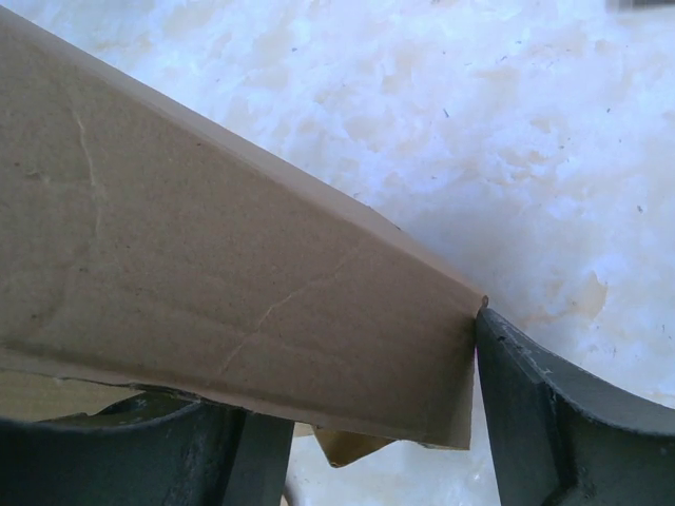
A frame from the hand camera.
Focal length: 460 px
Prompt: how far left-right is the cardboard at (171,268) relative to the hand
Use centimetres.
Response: left: 3.5

